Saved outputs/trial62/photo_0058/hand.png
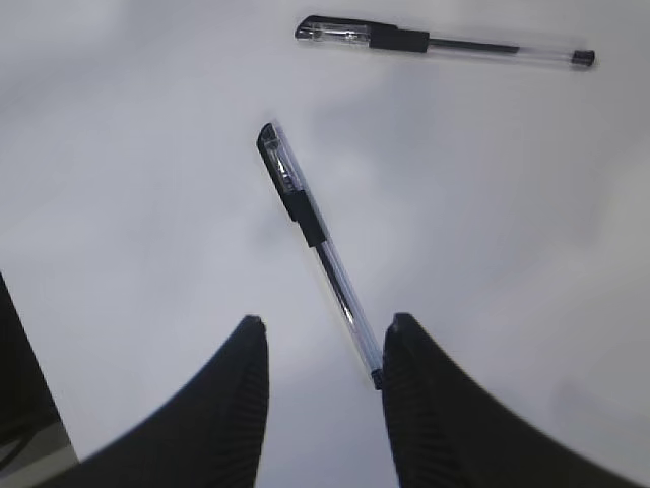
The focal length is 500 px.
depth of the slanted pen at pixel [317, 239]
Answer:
Its depth is about 26.3 cm.
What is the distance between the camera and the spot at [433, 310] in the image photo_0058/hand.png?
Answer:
The depth is 26.7 cm.
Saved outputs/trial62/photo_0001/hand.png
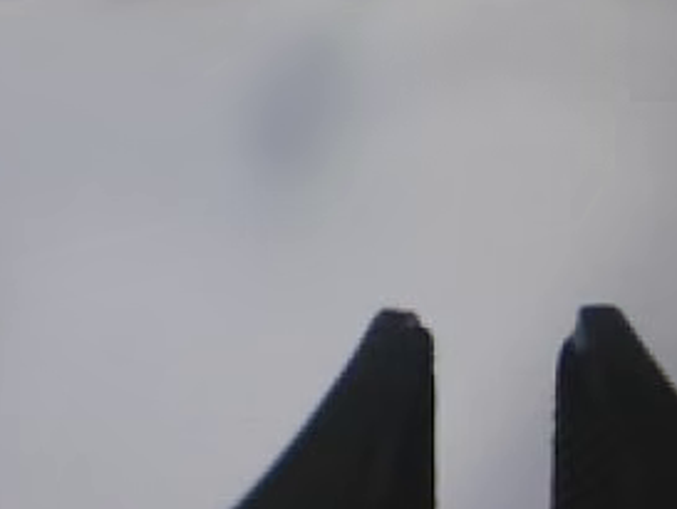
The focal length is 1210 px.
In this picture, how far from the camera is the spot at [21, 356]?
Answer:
Its depth is about 26.1 cm.
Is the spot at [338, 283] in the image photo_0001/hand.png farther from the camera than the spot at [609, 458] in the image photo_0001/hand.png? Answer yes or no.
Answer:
Yes.
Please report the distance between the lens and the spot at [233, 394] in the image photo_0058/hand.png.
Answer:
It's 8.3 cm away.
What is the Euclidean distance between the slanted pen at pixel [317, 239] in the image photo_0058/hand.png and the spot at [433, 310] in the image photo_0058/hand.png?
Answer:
About 7.3 cm.
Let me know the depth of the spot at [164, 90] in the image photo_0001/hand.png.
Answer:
About 24.6 cm from the camera.
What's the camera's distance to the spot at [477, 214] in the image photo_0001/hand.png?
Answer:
23.6 cm from the camera.
